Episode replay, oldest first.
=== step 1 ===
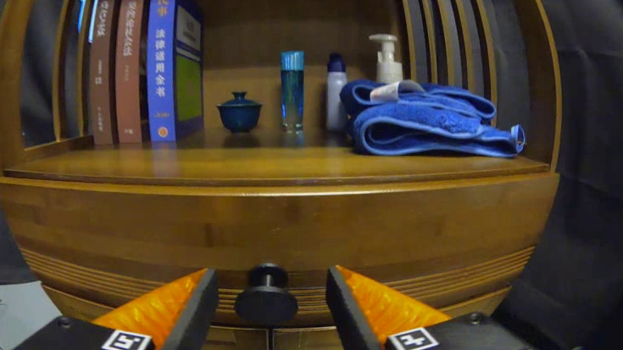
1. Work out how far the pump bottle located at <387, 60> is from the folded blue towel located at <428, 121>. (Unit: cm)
Around 25.0 cm.
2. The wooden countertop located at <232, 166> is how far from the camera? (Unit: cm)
Around 20.2 cm.
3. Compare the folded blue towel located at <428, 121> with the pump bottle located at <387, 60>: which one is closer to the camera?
The folded blue towel.
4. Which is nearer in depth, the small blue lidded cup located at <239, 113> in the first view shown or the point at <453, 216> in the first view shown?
The point at <453, 216> in the first view shown.
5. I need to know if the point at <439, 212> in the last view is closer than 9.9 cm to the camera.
Nope.
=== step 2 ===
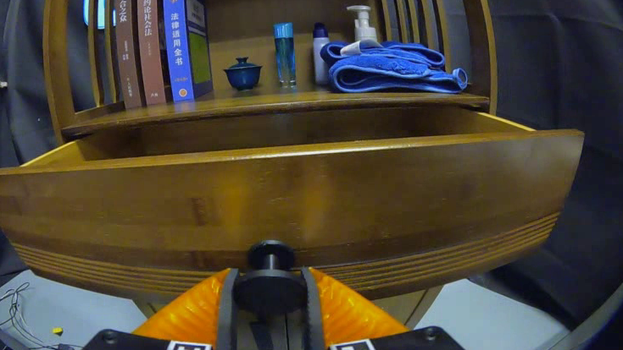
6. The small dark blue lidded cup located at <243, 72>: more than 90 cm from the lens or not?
Nope.
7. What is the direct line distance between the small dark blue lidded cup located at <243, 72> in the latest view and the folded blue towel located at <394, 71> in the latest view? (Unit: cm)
Around 27.6 cm.
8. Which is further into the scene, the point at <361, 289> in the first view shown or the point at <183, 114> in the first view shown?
The point at <183, 114> in the first view shown.
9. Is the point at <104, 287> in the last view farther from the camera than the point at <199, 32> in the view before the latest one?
Nope.
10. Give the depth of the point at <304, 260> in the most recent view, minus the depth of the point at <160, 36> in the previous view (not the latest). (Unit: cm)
-11.9 cm.
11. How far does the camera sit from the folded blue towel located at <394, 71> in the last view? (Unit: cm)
Around 30.6 cm.
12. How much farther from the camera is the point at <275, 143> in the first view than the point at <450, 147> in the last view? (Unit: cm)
17.0 cm.
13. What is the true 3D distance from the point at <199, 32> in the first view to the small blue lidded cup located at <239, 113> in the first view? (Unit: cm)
Around 20.9 cm.
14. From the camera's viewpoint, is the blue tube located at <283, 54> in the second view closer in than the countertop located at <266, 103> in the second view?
Nope.
